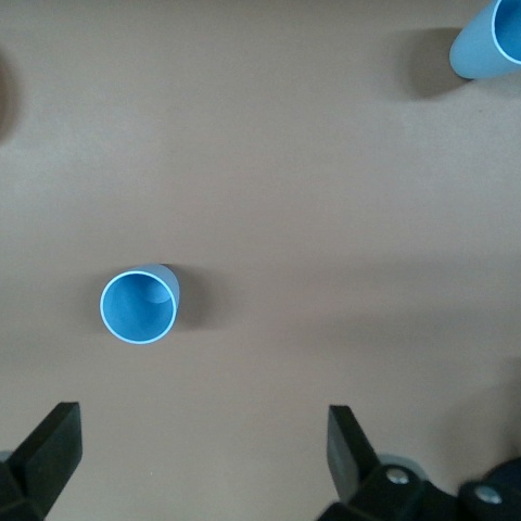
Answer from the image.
<question>Should the end effector go left or right so it's aligned with the cup located at 140,299? Tell me briefly.</question>
<answer>Hmm, left.</answer>
